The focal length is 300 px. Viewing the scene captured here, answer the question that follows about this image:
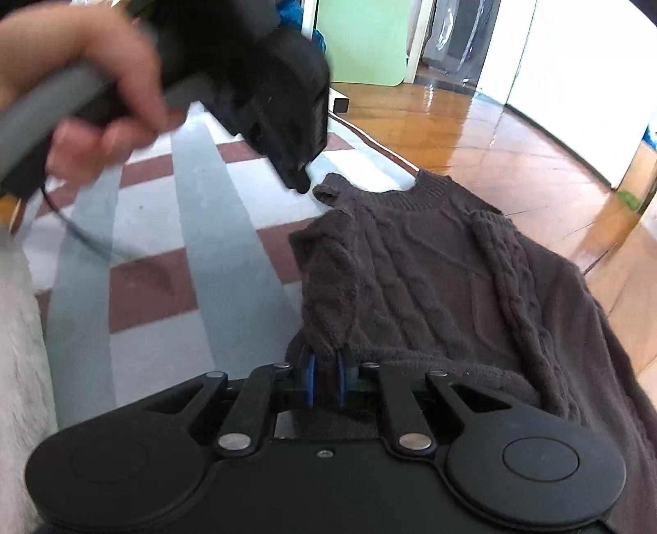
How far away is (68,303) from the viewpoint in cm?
19.0

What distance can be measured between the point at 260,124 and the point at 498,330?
8.79 inches

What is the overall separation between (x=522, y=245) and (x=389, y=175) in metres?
0.195

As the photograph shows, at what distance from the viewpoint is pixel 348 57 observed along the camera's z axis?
2.465ft

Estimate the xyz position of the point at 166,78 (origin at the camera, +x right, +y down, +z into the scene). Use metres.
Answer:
(-0.074, -0.097, 0.106)

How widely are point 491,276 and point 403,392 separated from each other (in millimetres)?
216

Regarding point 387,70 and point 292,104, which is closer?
point 292,104

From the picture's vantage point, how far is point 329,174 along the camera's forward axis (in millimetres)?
323

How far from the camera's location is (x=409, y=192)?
12.99 inches

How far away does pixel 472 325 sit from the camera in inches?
8.30

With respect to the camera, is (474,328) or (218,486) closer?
(218,486)

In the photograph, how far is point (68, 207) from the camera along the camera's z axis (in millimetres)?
266

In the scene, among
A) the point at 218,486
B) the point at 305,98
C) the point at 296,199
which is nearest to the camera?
the point at 218,486

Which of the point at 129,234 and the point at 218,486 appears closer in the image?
the point at 218,486

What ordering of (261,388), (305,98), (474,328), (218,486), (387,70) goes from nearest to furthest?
1. (218,486)
2. (261,388)
3. (305,98)
4. (474,328)
5. (387,70)

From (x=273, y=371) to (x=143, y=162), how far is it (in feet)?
1.280

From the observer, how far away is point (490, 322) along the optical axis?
21.3 cm

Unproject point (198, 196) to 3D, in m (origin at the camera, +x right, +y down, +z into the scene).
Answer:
(-0.132, -0.093, 0.298)

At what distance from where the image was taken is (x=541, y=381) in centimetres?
15.7

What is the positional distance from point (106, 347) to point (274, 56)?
211 mm

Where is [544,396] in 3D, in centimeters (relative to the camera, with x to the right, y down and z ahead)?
(14.8, 7.5, 15.0)

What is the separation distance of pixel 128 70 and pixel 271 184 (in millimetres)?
240

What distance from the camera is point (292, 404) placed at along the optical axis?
0.301 feet
